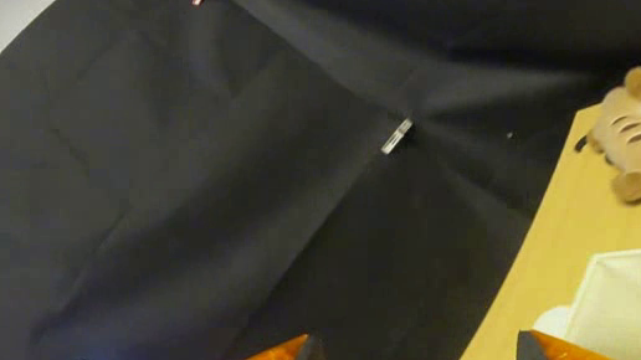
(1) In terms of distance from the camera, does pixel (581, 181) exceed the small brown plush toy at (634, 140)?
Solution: yes
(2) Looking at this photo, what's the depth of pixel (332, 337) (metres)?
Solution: around 0.880 metres
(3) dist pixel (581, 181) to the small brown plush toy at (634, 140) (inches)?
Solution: around 6.6 inches
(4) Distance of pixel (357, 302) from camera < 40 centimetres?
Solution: no
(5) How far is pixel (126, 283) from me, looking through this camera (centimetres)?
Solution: around 83.5 centimetres
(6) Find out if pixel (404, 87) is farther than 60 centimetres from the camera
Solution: yes
